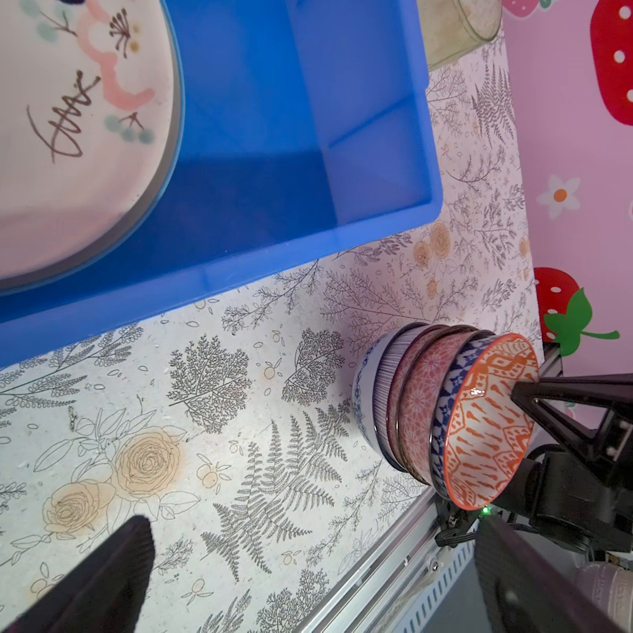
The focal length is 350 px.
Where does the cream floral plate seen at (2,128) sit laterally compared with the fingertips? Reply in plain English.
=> Best guess: 5.2 inches to the left.
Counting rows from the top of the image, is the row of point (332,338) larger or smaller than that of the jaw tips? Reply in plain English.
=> The row number is smaller for point (332,338).
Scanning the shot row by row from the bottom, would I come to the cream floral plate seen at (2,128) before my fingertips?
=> No.
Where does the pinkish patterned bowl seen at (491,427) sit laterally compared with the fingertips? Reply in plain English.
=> Best guess: 5.8 inches to the right.
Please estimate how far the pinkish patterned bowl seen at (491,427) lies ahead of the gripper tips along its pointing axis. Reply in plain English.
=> 6.6 inches or so.
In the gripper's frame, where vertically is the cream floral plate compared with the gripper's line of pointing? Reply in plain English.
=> Go 3.6 inches up.
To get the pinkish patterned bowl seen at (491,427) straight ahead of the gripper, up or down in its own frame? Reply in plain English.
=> You'd move down.
